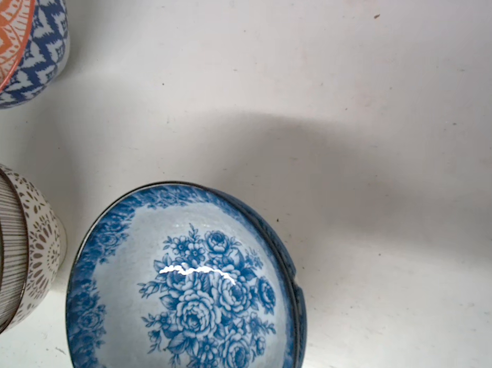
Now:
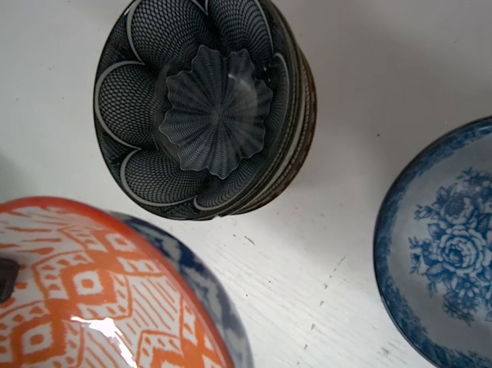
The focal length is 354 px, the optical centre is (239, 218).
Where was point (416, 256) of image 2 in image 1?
[163, 329]
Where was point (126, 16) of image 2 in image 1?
out of view
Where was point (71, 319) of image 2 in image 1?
out of view
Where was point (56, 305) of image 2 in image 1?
out of view
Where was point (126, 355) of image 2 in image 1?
out of view
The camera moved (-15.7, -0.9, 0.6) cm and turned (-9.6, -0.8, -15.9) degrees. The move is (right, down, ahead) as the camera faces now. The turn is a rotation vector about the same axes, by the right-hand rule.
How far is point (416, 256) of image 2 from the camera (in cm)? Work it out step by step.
In image 1: (163, 329)
Lens distortion: small, but non-square pixels can throw off triangulation
Estimated depth ≈ 20.9 cm
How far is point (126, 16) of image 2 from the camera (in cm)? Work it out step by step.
In image 1: out of view, so can't triangulate
Estimated depth ≈ 18.5 cm
